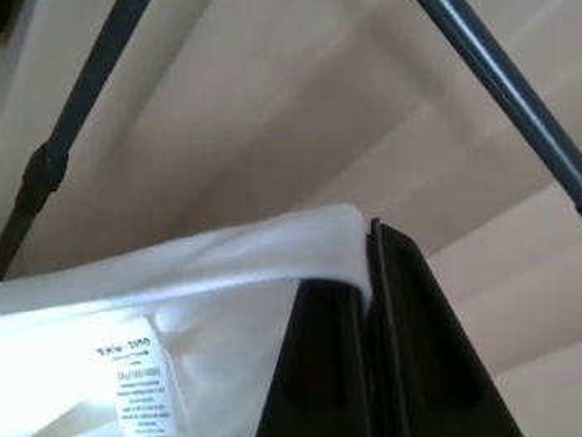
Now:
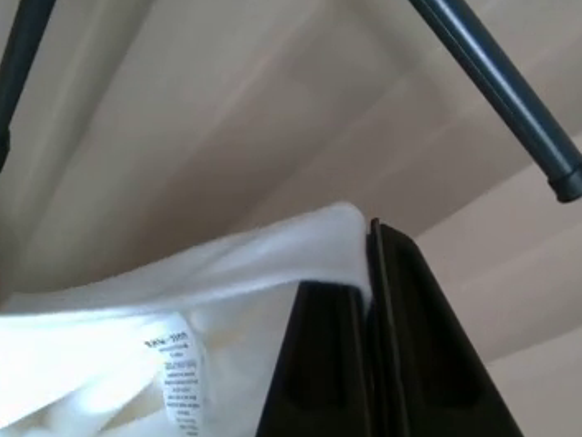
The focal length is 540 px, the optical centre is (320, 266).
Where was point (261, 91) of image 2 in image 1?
[288, 112]
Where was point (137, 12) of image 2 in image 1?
[171, 36]
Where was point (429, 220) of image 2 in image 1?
[447, 238]
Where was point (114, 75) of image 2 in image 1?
[146, 94]
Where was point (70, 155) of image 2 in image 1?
[98, 169]
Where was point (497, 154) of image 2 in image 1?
[514, 175]
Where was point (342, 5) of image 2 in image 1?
[369, 35]
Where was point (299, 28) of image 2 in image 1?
[327, 55]
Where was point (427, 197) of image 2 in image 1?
[447, 214]
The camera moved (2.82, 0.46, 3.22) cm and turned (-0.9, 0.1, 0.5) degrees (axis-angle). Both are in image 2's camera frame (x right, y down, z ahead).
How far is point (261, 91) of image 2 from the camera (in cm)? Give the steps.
Match in image 1: (288, 112)
Lens distortion: small
With the camera's turn undone = (288, 112) rotated by (0.9, -0.1, -0.5) degrees = (286, 103)
Disparity in x = 286 - 261 = 25 px
Pixels from centre = 286 - 320 = -34 px
Depth = (focal length * move right - pixels from centre * move ahead) / disparity = (540 * 2.82 - (-34) * 3.22) / 25 = (1522.8 - (-109.48)) / 25 = 1632.28 / 25 = 65.3 cm
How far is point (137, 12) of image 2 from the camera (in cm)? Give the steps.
Match in image 1: (171, 36)
Lens distortion: small
With the camera's turn undone = (171, 36) rotated by (0.9, -0.1, -0.5) degrees = (167, 27)
Disparity in x = 167 - 137 = 30 px
Pixels from centre = 167 - 320 = -153 px
Depth = (focal length * move right - pixels from centre * move ahead) / disparity = (540 * 2.82 - (-153) * 3.22) / 30 = (1522.8 - (-492.66)) / 30 = 2015.46 / 30 = 67.2 cm
